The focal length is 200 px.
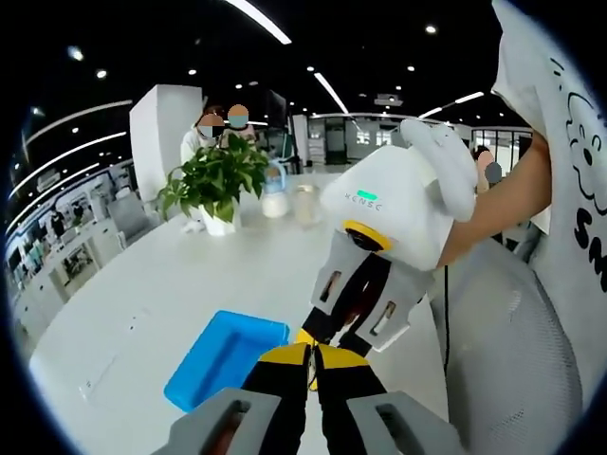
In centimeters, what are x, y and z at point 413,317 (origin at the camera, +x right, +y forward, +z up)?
(17.5, 30.5, -12.8)

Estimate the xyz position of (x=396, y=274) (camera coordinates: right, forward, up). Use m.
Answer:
(0.058, 0.130, -0.021)

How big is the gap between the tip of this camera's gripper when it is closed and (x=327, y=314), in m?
0.035

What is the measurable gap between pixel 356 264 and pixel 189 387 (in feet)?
0.897

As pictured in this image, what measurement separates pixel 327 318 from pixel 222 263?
17.20 inches

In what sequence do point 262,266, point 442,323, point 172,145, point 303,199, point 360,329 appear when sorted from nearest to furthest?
point 360,329 → point 442,323 → point 262,266 → point 303,199 → point 172,145

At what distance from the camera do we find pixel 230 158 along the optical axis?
1.775 feet

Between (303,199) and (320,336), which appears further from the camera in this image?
(303,199)

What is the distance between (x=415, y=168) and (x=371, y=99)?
18.070 ft

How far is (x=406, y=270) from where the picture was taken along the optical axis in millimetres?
126

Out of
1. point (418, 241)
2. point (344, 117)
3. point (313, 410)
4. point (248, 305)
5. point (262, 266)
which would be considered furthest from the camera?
point (344, 117)

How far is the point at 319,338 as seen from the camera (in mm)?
148

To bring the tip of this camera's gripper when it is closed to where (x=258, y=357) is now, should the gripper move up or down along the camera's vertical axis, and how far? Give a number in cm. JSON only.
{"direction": "down", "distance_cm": 11.3}

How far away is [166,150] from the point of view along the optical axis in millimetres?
1972

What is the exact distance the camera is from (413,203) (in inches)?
3.10

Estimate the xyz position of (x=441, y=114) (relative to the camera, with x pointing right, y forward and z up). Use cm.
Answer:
(355.5, 382.9, 363.9)

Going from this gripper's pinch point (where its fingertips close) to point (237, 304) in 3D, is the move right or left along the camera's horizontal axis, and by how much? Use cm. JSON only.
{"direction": "left", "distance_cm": 15.6}

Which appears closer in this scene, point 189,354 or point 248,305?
point 189,354

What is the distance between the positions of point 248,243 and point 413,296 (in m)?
0.540

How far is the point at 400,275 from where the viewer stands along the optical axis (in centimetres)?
12.8

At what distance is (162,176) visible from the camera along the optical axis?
6.695 feet

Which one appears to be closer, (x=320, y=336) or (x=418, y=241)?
(x=418, y=241)

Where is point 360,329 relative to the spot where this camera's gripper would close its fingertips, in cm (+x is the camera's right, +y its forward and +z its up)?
(3.1, 1.8, -0.3)

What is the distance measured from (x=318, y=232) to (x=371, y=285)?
0.472m

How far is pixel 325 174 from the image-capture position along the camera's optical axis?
1.499m

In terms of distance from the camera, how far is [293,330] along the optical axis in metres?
0.308

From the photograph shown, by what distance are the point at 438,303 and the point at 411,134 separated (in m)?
0.337
